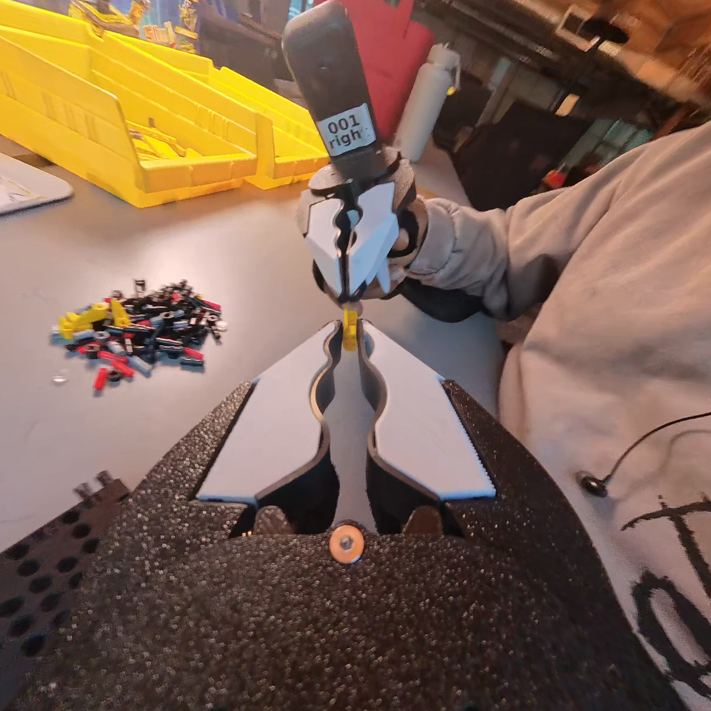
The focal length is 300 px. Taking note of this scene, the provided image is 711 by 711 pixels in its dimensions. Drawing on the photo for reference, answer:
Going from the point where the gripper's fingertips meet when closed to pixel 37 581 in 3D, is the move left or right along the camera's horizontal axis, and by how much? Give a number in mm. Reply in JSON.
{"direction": "left", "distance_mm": 117}

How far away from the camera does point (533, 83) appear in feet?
15.77

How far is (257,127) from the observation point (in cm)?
42.9

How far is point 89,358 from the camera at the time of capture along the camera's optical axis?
0.652 feet

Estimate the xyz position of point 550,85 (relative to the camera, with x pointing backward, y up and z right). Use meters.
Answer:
(-4.775, 4.318, 3.121)

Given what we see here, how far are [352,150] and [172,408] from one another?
0.24 m

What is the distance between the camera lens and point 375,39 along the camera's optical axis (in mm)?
801

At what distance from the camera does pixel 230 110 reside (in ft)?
1.40

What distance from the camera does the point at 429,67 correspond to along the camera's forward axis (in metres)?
0.75

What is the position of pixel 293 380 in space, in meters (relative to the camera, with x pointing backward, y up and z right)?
(-0.097, -0.008, -0.020)

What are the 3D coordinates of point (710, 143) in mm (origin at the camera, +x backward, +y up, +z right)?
(-238, 169, 282)

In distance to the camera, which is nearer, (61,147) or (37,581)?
(37,581)

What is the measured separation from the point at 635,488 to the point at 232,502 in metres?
0.25

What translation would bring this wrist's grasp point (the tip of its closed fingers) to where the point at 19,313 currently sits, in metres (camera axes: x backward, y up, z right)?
(-0.052, 0.015, -0.230)

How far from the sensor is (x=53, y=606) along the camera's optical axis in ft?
0.35

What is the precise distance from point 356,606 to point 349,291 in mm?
138

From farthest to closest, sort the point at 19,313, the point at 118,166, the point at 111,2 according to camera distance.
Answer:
the point at 111,2 → the point at 118,166 → the point at 19,313

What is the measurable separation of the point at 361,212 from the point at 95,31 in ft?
1.93

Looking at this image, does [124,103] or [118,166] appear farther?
[124,103]

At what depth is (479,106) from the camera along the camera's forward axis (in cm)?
466.5

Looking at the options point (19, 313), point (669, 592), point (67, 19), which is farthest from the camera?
point (67, 19)

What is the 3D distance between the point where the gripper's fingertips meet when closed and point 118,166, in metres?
0.34

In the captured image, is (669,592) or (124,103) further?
(124,103)

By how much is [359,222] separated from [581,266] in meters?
0.24

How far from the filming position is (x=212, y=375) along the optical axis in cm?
22.4

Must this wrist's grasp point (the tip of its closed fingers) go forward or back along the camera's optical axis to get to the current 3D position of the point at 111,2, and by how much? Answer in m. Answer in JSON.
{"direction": "forward", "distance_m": 0.282}

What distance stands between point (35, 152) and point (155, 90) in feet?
0.66
